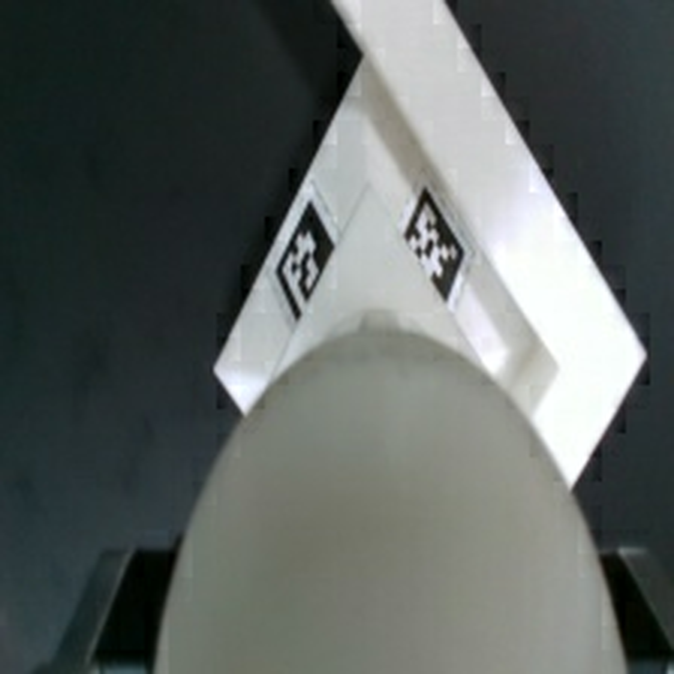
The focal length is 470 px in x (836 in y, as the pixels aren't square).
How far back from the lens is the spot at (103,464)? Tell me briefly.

7.8 inches.

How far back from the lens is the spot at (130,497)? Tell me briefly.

7.8 inches.

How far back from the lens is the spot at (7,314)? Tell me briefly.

7.5 inches.

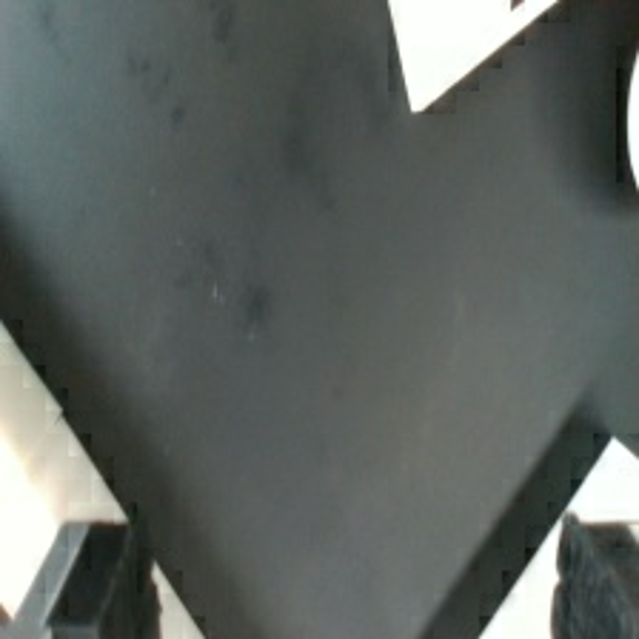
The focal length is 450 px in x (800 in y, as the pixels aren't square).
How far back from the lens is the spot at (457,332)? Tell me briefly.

6.8 inches.

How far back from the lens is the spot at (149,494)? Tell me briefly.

6.5 inches.

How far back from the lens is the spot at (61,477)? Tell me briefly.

5.7 inches.

